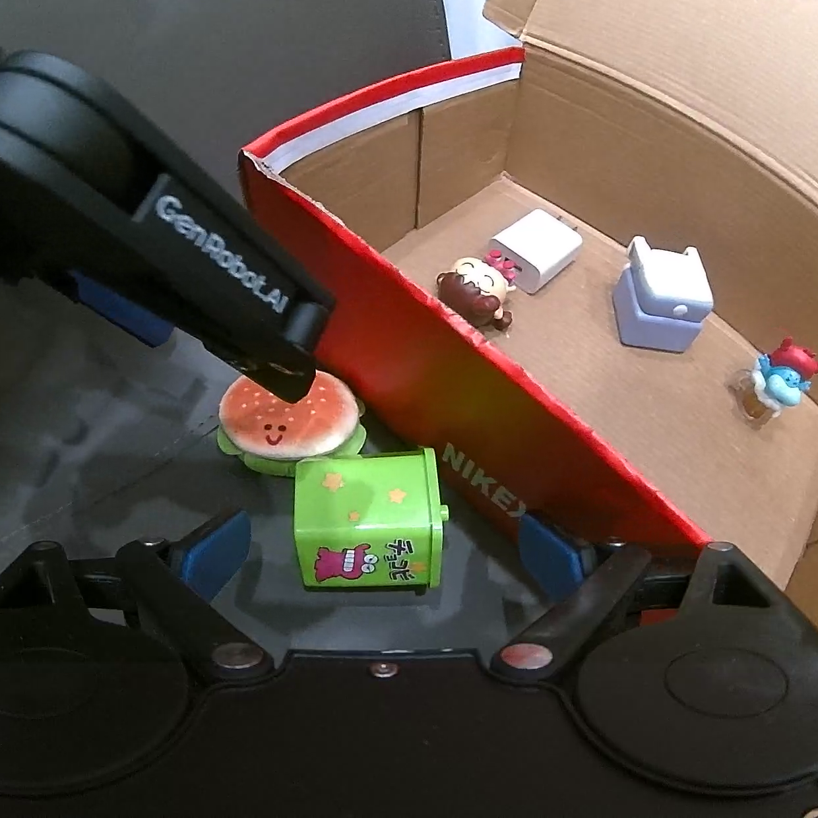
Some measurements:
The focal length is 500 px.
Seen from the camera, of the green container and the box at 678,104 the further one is the box.
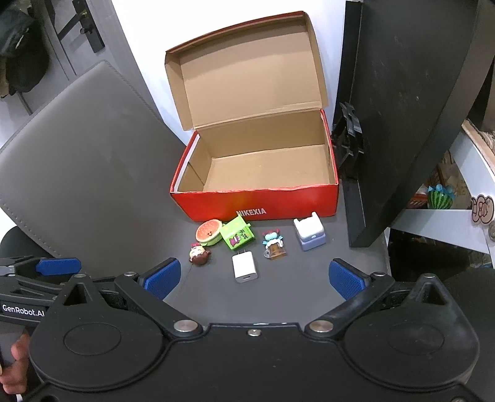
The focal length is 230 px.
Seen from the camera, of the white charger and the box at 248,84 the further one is the box.
